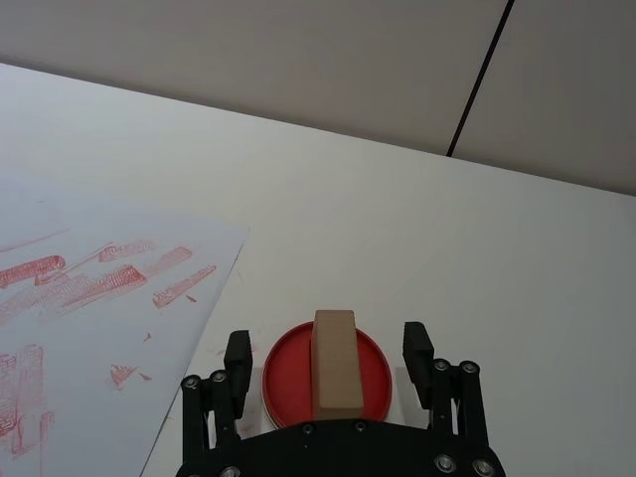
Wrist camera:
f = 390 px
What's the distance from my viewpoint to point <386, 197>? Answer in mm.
Approximately 301 mm
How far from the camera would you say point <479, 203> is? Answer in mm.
Approximately 306 mm
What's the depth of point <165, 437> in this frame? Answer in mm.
Approximately 179 mm
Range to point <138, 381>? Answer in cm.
Approximately 19.4 cm
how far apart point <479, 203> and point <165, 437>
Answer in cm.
Approximately 26.3 cm
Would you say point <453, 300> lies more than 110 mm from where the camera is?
Yes
